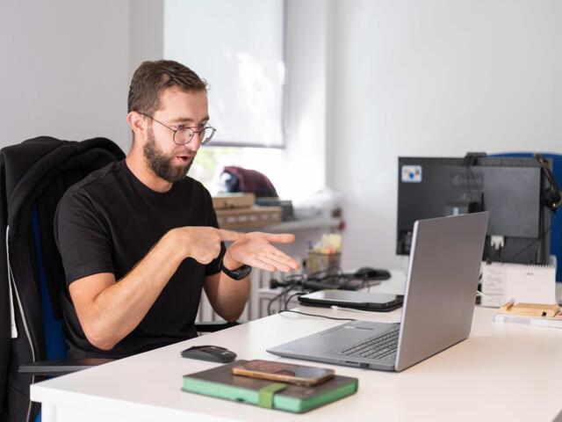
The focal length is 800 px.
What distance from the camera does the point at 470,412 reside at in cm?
129

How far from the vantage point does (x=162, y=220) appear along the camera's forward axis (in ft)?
7.20

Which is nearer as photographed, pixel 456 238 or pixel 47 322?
pixel 456 238

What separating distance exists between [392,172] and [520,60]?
1.00m

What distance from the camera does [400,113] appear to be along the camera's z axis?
4.88 meters

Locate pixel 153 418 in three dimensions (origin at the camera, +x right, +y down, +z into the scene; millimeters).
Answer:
(-202, 329, 1262)

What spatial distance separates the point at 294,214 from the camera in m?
4.62

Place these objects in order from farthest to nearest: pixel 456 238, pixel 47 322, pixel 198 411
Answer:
1. pixel 47 322
2. pixel 456 238
3. pixel 198 411

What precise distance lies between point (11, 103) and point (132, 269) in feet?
2.91

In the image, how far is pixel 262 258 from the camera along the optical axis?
74.4 inches

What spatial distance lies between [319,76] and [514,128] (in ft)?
4.07

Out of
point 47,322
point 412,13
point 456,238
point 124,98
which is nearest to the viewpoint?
point 456,238

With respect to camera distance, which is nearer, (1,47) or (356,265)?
(1,47)

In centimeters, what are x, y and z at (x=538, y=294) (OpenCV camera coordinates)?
(75, 24, 231)

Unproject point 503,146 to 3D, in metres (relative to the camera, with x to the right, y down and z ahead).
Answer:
(1.28, -0.37, 4.57)

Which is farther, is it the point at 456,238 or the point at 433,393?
the point at 456,238

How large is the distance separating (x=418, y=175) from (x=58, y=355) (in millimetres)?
1377

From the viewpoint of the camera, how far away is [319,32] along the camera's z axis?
4.99 m

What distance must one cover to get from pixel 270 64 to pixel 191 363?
3.54 metres

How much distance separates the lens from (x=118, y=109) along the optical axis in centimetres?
295

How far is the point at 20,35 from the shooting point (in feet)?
8.35

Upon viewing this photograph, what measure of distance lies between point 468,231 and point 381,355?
34 centimetres

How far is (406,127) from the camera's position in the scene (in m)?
4.86
